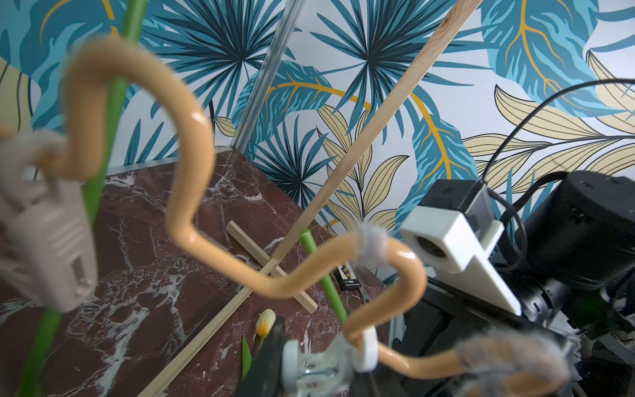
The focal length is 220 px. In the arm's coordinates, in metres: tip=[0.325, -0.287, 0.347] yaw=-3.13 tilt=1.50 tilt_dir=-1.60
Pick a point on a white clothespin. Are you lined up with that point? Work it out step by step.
White clothespin: at (366, 347)
Going straight down, the gripper lands: below the picture
Gap right in the picture ~ 0.005 m
Gap up in the picture ~ -0.017 m, after correcting for the viewing angle (in raw pixels, the point is above the landing spot)
Picture right, in the arm's axes = (cos(yaw), sin(yaw)) = (cos(-3.13), sin(-3.13)) = (-1.000, -0.012)
Picture up, in the arm's axes = (-sin(yaw), cos(yaw)) = (0.012, -1.000)
Move = gap right * picture right + gap up * picture up = 0.005 * (-1.000, -0.012) + (-0.017) * (0.012, -1.000) = (-0.005, 0.017) m
New position = tip + move = (0.325, -0.287) + (-0.005, 0.017) = (0.320, -0.270) m
Distance to move = sqrt((-0.005)**2 + 0.017**2) = 0.018 m
Lined up (within 0.02 m)? 0.018 < 0.02, so yes
